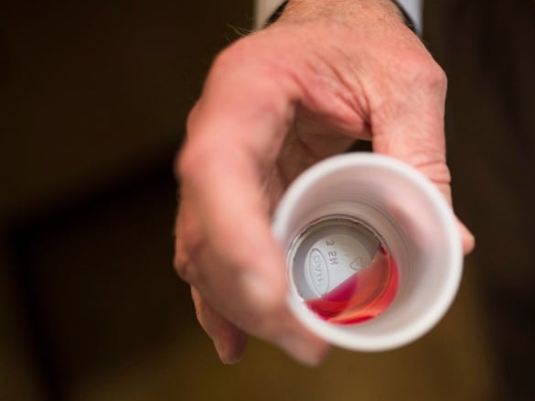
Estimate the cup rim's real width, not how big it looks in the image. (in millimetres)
63
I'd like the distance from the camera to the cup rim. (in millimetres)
334
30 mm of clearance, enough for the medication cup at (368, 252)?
No
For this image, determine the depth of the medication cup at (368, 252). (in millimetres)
389
